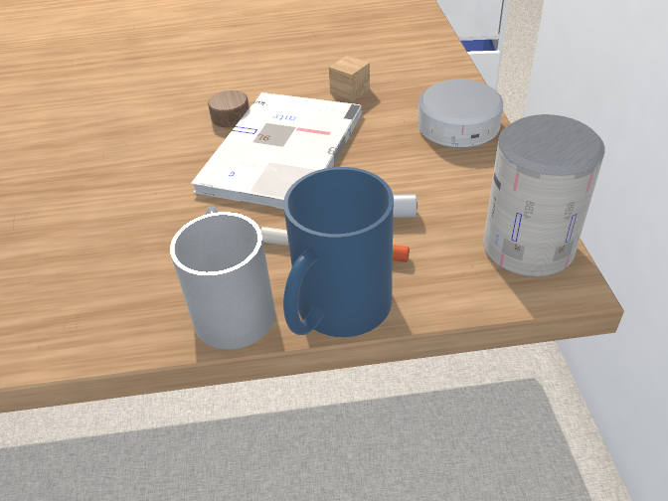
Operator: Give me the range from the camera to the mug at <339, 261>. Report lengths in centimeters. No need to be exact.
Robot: 43
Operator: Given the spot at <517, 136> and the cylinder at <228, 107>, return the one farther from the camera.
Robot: cylinder at <228, 107>
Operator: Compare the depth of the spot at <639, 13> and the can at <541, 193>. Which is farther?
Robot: spot at <639, 13>
